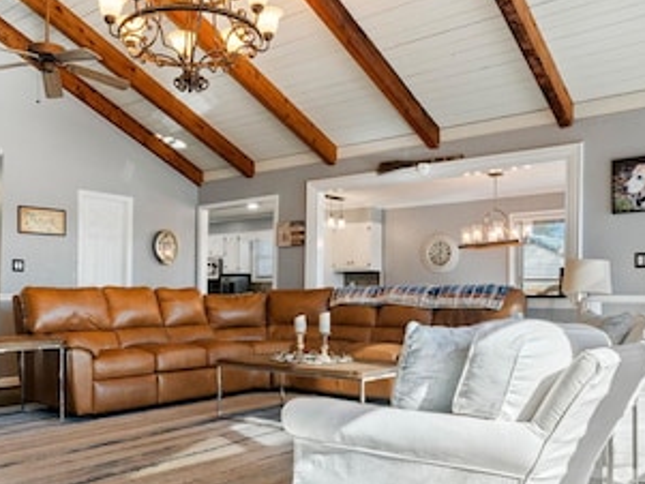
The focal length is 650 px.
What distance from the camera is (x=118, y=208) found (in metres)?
7.75

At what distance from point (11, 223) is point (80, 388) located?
2.86 meters

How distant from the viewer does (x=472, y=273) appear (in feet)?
32.9

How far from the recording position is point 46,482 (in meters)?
2.95

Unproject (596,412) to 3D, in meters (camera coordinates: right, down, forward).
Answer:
(0.77, 0.49, 1.89)

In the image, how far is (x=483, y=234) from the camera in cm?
908

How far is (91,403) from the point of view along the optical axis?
4.50 meters

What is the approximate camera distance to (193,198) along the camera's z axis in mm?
8647

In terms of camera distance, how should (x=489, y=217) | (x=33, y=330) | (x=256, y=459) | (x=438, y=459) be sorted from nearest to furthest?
(x=438, y=459) → (x=256, y=459) → (x=33, y=330) → (x=489, y=217)

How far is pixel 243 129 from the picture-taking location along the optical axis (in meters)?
7.49

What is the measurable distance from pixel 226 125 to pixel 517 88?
3.23 m

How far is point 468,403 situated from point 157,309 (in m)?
4.47

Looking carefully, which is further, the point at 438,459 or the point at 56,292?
the point at 56,292

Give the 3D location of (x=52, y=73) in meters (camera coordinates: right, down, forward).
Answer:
(-1.98, -1.22, 4.66)

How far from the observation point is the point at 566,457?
184 centimetres

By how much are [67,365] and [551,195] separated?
23.6ft

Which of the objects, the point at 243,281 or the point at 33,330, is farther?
the point at 243,281

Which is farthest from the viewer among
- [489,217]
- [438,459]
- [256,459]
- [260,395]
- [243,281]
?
[243,281]

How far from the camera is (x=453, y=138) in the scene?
21.4 feet

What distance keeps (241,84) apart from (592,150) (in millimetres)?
3295

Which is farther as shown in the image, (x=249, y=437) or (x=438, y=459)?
(x=249, y=437)

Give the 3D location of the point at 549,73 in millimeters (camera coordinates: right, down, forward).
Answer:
(1744, -1291, 5362)

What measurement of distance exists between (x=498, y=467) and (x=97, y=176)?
262 inches
